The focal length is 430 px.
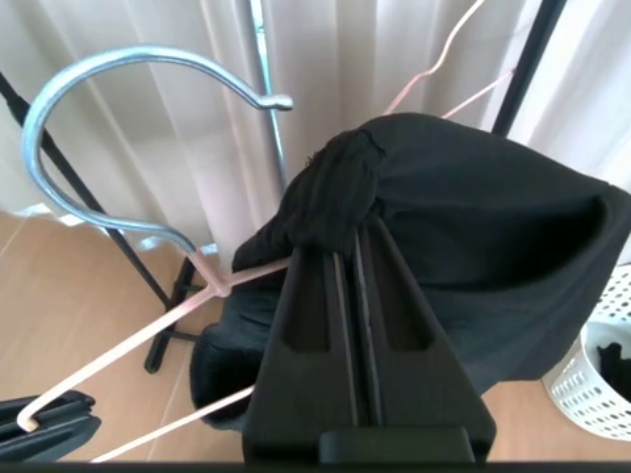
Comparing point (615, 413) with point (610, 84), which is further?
point (615, 413)

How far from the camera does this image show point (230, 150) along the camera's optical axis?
3.178ft

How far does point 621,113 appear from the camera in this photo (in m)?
0.64

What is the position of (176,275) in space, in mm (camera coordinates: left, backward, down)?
(464, -1408, 130)

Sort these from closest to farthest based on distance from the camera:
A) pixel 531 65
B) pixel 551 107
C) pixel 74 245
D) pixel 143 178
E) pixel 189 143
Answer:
1. pixel 531 65
2. pixel 551 107
3. pixel 189 143
4. pixel 143 178
5. pixel 74 245

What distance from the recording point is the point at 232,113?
858 millimetres

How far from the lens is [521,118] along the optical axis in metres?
0.76

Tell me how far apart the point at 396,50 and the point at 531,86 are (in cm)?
24.1

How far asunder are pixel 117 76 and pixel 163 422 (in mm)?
902

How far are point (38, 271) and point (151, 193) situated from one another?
55.3cm

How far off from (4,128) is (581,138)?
134.9cm

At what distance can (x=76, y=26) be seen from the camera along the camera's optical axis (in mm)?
760

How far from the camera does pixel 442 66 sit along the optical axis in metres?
0.68

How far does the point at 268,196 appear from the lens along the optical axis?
1.05m

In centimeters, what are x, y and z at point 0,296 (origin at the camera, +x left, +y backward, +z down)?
(102.4, -134.5, 19.5)

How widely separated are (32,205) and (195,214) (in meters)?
0.67

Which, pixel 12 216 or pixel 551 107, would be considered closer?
pixel 551 107

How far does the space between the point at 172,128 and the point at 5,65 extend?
0.38 metres

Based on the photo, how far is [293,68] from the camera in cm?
71.5

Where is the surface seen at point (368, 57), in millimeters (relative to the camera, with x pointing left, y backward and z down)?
(-84, -662, -282)

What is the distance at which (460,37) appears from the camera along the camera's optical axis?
0.61m

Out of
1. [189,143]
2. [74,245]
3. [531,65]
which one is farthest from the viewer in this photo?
[74,245]

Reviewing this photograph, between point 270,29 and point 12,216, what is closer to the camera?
point 270,29
